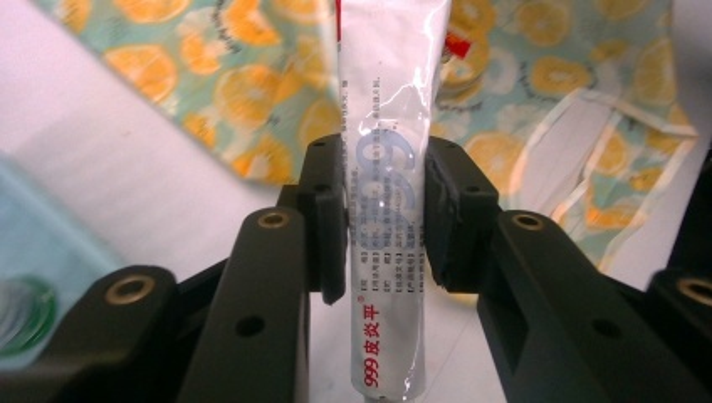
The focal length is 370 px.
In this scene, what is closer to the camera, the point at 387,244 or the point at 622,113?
the point at 387,244

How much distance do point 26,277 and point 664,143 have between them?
1.458 feet

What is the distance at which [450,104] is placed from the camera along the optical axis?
10.95 inches

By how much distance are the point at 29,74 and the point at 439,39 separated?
0.273 metres

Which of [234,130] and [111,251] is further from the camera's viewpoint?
[234,130]

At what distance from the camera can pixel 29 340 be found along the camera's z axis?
0.176m

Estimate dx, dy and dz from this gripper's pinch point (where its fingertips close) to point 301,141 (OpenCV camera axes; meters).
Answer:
(-0.037, -0.031, 0.109)

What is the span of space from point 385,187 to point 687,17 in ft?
1.494

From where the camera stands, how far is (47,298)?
0.188 m

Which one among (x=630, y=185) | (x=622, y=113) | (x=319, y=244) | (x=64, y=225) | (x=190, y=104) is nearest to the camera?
(x=319, y=244)

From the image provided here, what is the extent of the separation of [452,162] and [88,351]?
0.080m

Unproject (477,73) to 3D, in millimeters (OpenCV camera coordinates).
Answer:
(89, -94, 265)

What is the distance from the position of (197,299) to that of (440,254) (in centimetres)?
5.4

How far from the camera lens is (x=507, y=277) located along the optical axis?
70 mm

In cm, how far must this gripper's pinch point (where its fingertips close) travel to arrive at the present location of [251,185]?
14.6

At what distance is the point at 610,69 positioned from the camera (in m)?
0.304

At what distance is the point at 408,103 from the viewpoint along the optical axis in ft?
0.298

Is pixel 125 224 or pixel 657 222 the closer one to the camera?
pixel 125 224

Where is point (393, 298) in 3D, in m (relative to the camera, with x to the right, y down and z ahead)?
(0.010, 0.026, 0.097)

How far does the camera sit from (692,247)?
27.8cm

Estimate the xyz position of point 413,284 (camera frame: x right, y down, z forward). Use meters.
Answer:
(0.015, 0.022, 0.097)

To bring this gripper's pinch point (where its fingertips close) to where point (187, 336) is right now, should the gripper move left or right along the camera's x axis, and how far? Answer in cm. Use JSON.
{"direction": "left", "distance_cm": 3.4}

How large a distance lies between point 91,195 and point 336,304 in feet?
0.527

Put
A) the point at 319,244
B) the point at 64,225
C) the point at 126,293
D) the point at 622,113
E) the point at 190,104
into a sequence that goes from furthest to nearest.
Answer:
the point at 622,113 → the point at 190,104 → the point at 64,225 → the point at 319,244 → the point at 126,293

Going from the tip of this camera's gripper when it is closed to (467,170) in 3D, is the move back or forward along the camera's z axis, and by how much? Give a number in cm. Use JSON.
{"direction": "back", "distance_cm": 1.8}

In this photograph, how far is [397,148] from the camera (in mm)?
91

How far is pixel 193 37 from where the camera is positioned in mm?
255
